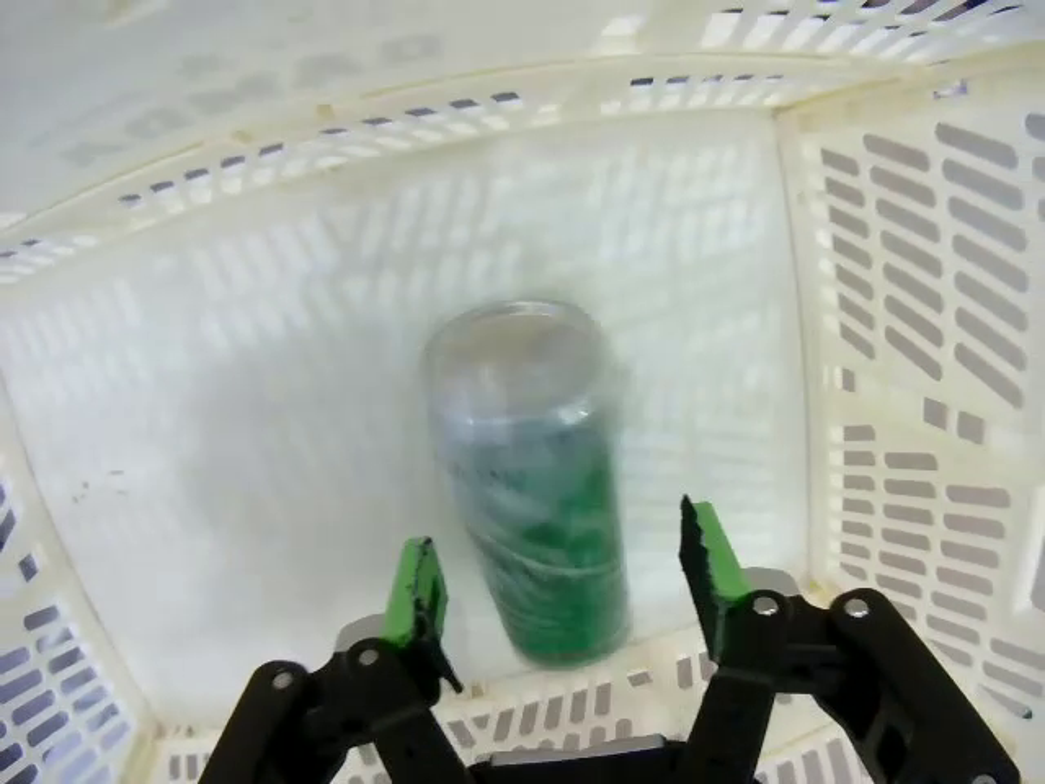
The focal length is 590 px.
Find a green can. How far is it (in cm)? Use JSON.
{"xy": [516, 376], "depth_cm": 20.8}
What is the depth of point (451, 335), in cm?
21.6
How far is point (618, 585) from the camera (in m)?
0.230
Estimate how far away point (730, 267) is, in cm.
22.8
